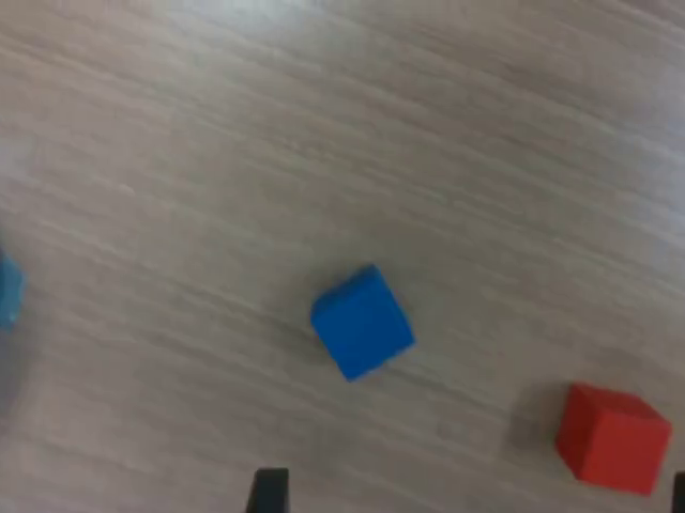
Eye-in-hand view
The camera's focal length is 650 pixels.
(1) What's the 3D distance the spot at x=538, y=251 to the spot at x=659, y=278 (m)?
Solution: 0.043 meters.
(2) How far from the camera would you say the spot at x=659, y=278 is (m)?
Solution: 0.230 meters.
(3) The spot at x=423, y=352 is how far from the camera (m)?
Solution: 0.235 meters.
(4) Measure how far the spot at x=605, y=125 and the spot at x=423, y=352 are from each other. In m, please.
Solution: 0.099 meters.
